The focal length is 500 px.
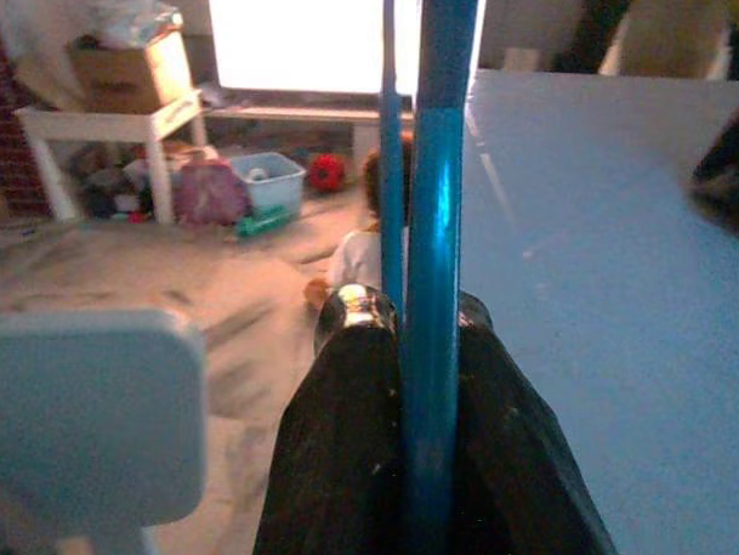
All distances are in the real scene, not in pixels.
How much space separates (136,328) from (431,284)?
293 mm

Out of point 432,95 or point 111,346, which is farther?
point 111,346

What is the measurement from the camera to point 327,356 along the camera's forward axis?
0.236 ft

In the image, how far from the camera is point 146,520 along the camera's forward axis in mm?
370

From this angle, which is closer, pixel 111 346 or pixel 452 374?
pixel 452 374

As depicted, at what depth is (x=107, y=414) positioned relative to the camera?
12.89 inches

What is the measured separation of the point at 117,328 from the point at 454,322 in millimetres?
299

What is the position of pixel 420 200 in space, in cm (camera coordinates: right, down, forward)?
(0.7, -1.0, 6.5)

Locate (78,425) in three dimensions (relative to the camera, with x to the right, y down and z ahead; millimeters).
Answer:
(-196, 100, 326)

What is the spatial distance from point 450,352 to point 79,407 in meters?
0.338

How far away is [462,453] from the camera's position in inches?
2.37

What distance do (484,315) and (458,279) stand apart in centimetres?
2.1

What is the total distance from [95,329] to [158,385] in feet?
0.179

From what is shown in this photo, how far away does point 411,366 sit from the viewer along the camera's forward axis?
2.47 inches

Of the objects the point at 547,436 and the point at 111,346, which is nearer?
the point at 547,436

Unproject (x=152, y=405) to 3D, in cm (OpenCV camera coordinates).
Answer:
(-14.8, 8.7, 33.1)

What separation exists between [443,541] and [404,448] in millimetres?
12

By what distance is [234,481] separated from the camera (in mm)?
945

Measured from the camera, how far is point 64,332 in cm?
30.2

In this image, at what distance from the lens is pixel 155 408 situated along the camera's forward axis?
1.091ft

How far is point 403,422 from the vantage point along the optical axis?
0.063 meters
